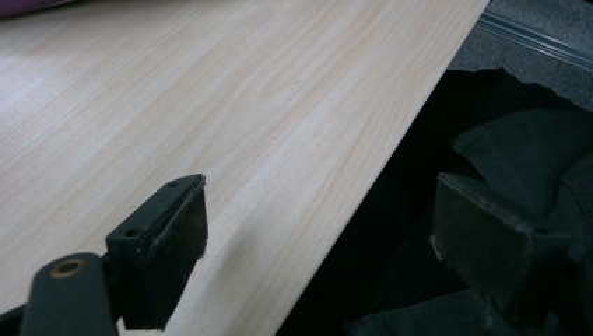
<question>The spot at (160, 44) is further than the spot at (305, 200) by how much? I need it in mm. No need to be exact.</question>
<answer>39 millimetres</answer>
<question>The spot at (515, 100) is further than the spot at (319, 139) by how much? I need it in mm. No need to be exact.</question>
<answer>183 millimetres</answer>
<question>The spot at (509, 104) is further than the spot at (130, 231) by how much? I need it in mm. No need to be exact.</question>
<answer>258 millimetres</answer>
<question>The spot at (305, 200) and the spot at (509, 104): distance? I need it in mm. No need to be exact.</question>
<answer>308 millimetres</answer>
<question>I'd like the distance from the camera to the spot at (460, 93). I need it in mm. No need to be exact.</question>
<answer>340 millimetres</answer>
